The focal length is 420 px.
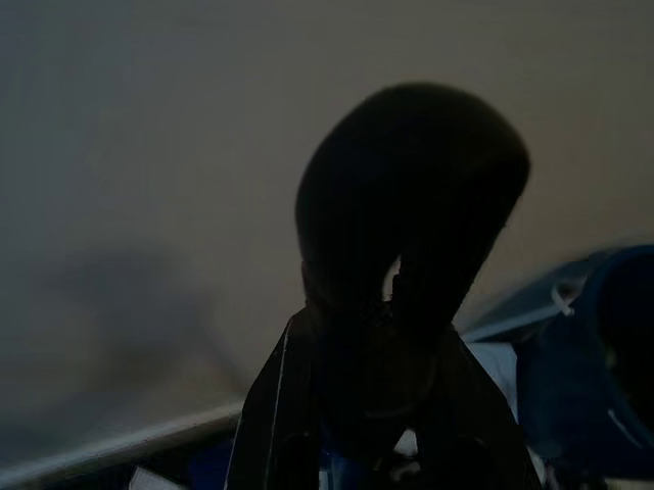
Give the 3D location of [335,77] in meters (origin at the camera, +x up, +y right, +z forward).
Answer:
(0.094, 0.005, 0.239)

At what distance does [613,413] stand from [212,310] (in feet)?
1.407

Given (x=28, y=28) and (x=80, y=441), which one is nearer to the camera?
(x=28, y=28)

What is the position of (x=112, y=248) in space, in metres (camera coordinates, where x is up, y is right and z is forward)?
(-0.007, -0.159, 0.306)

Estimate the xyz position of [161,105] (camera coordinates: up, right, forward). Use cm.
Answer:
(7.4, -9.2, 22.9)

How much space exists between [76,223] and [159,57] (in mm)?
138

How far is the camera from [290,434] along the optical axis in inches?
2.52

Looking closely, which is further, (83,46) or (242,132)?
(242,132)

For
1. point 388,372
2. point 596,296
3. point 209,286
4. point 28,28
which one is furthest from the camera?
point 596,296

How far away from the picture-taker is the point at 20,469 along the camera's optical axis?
596mm

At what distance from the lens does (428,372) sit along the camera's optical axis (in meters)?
0.071

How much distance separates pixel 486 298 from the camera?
1.829 ft

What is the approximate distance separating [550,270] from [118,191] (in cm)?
50.2

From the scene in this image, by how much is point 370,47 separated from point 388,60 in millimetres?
15

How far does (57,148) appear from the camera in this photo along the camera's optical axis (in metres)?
0.235

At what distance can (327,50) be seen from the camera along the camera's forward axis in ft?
0.741

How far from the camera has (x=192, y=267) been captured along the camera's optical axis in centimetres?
34.5

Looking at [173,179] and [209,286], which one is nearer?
[173,179]

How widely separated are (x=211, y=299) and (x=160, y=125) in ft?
0.634

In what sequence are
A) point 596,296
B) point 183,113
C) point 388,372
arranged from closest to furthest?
point 388,372, point 183,113, point 596,296

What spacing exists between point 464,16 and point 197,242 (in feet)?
0.774

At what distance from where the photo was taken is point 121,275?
33.2 cm

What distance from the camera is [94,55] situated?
201 millimetres
